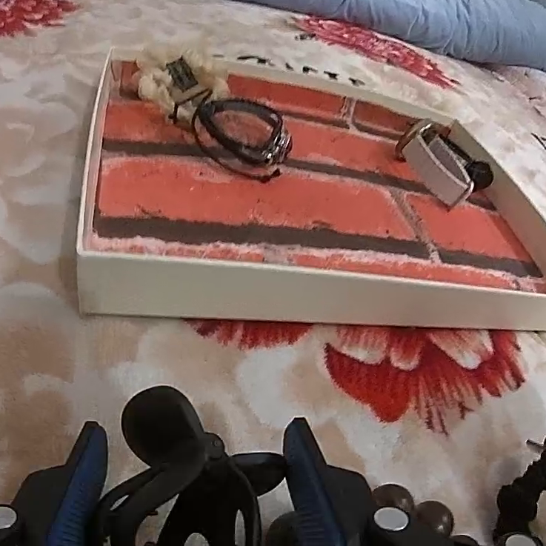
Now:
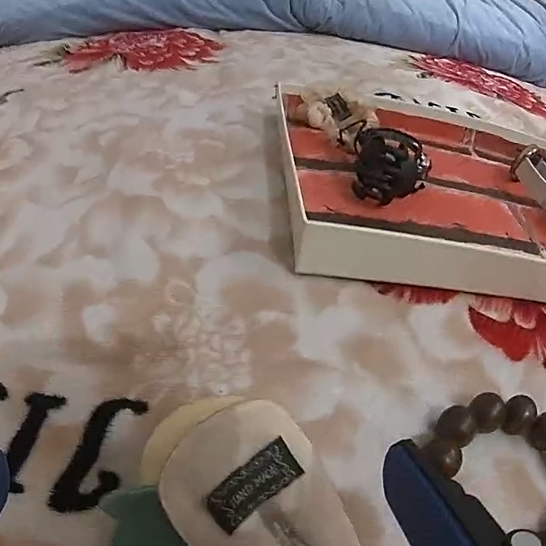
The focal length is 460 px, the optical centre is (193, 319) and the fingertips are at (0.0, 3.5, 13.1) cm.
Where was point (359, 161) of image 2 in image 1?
[196, 142]
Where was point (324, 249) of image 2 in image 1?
[109, 284]
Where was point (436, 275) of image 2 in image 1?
[276, 309]
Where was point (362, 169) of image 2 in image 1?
[199, 153]
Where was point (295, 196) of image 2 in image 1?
[85, 205]
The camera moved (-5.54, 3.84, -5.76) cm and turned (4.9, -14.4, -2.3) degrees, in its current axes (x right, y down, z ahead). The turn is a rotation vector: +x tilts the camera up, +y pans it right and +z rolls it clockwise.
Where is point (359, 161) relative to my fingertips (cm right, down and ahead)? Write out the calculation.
In image 1: (196, 142)
Lens distortion: too large to triangulate
Depth by eye ≈ 29.7 cm
Right of the camera ≈ 11.8 cm
Down from the camera ≈ -11.2 cm
Offset = (right, down, depth) − fingertips = (11.8, -11.2, 29.7) − (0.0, 3.5, 13.1) = (11.8, -14.7, 16.6) cm
Would the fingertips close on that exact spot? no
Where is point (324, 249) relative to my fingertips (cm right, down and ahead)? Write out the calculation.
In image 1: (109, 284)
Lens distortion: small
Without the rotation = (109, 284) rotated by (-4.9, 14.4, 2.3) degrees = (226, 323)
Disparity in x = 226 − 324 = -98 px
Pixels from centre = 226 − 193 = 33 px
Depth = (focal length × move right − pixels from centre × move ahead) ÷ disparity = (460 × (-5.54) − 33 × (-5.76)) ÷ (-98) = (-2548.4 − (-190.08)) ÷ (-98) = -2358.32 ÷ (-98) = 24.1 cm
Right of the camera ≈ 7.1 cm
Down from the camera ≈ -3.8 cm
Offset = (right, down, depth) − fingertips = (7.1, -3.8, 24.1) − (0.0, 3.5, 13.1) = (7.1, -7.3, 11.0) cm
Would the fingertips close on that exact spot? no
